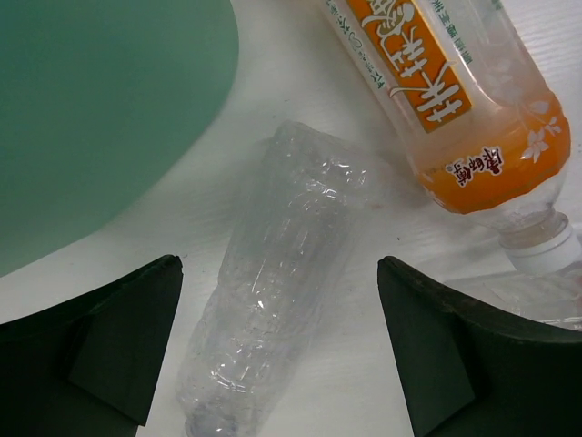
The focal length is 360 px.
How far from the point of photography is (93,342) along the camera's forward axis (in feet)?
0.279

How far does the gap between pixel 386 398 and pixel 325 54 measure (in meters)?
0.216

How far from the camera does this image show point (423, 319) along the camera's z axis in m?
0.101

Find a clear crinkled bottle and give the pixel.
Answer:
(273,291)

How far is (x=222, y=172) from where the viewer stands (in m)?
0.211

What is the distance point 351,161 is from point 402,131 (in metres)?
0.047

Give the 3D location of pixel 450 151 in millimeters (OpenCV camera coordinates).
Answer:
(65, -30, 146)

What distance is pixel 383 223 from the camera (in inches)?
8.23

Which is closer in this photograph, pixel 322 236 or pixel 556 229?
pixel 556 229

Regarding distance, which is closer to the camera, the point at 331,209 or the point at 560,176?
the point at 560,176

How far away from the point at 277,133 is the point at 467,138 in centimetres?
10.2

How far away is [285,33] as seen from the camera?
0.630ft

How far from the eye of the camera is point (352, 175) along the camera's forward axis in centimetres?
20.5

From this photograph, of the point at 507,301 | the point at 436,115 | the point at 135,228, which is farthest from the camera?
the point at 135,228

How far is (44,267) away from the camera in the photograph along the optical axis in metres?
0.236

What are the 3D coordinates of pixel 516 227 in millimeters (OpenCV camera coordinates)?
(105, 2, 166)

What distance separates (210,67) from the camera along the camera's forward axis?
159mm

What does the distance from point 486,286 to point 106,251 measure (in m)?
0.238
